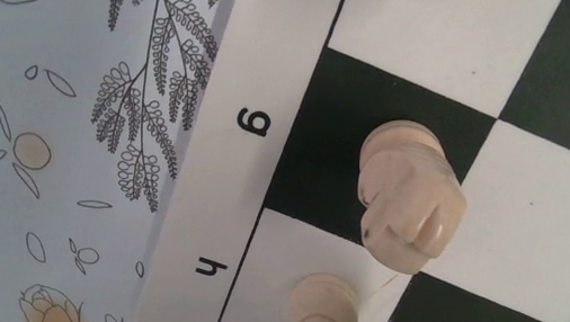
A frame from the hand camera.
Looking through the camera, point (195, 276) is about 117 millimetres away.
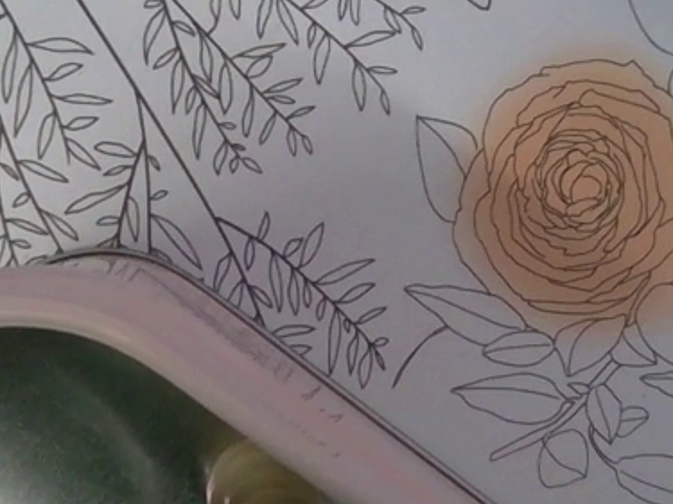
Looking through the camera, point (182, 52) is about 108 millimetres away.
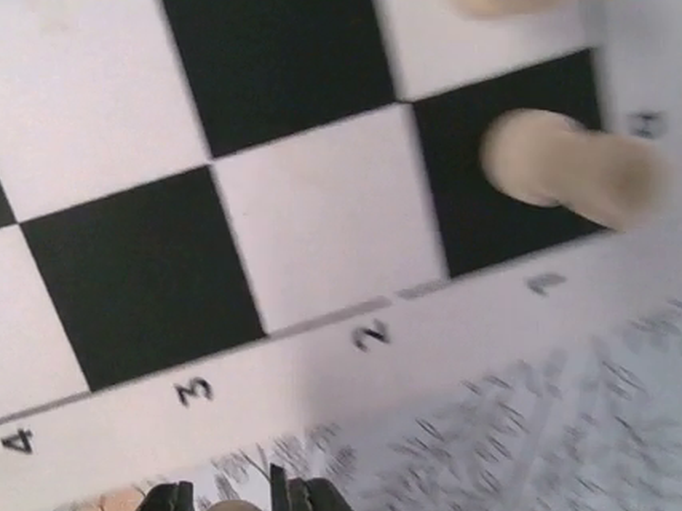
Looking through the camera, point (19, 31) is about 110 millimetres away.
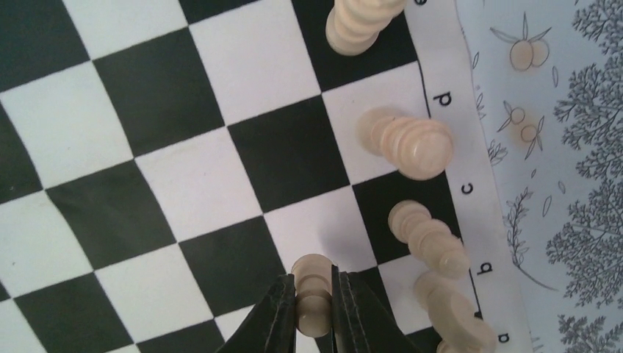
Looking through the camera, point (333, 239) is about 130 millimetres away.
